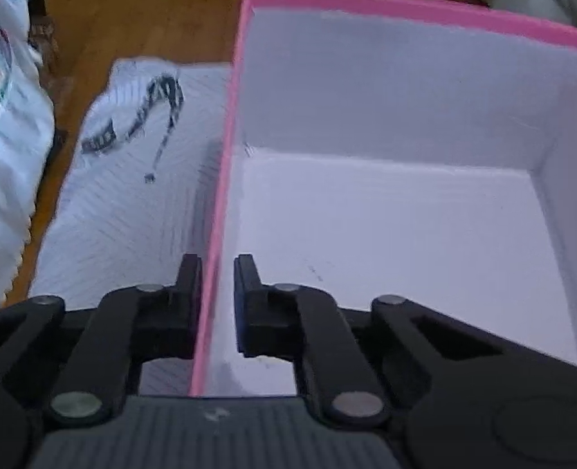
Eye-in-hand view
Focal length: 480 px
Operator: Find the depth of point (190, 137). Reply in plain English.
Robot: The depth of point (190, 137) is 27.5 centimeters.
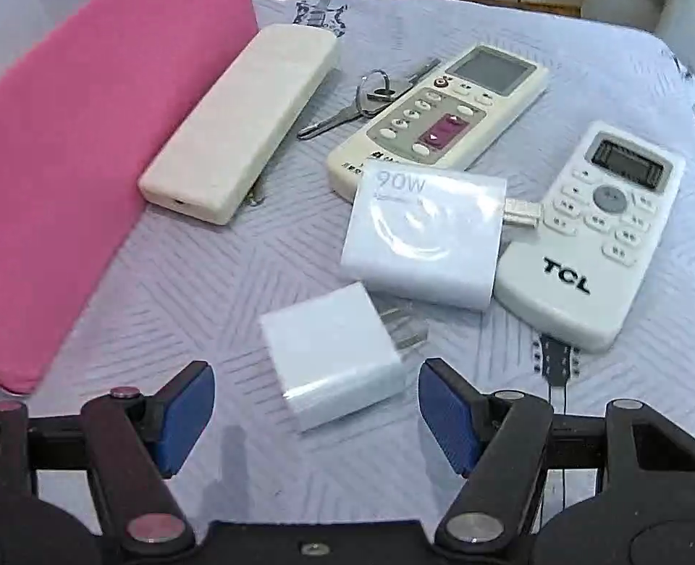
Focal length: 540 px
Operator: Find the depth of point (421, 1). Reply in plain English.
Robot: The depth of point (421, 1) is 35.4 centimeters.
